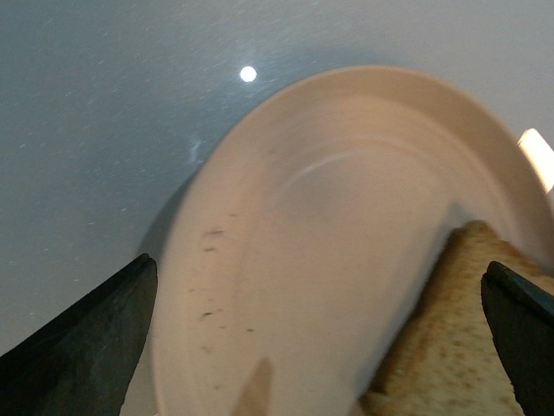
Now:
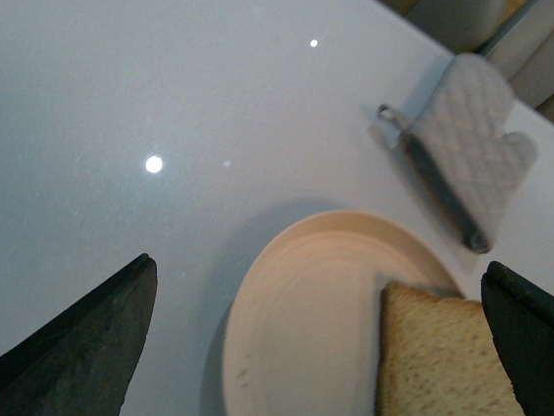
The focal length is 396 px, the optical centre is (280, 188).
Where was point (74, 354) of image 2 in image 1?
on the gripper
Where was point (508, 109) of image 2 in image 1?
out of view
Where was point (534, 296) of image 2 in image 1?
on the gripper
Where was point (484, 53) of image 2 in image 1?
out of view
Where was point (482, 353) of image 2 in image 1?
out of view
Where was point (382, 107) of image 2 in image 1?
out of view
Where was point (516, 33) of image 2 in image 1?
out of view
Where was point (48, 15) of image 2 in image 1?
out of view
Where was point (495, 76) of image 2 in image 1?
out of view
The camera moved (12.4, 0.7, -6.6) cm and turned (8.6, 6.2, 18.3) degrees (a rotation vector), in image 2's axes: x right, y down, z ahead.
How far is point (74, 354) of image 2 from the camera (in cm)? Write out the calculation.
Same point in image 1: it moves with the camera, so can't triangulate
Depth: about 6.8 cm
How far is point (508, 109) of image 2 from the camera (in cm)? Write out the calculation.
Same point in image 1: out of view, so can't triangulate
Depth: about 50.8 cm
